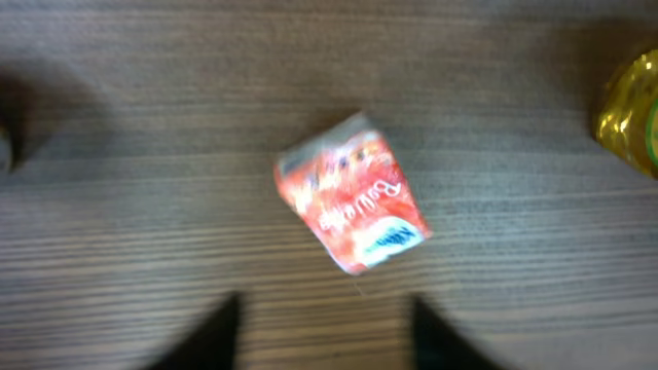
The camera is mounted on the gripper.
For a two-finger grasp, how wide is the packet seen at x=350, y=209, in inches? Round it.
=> It measures about 2 inches.
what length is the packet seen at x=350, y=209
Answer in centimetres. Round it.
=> It comes to about 7 centimetres.
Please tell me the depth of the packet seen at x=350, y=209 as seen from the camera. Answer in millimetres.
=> Roughly 160 millimetres from the viewpoint.
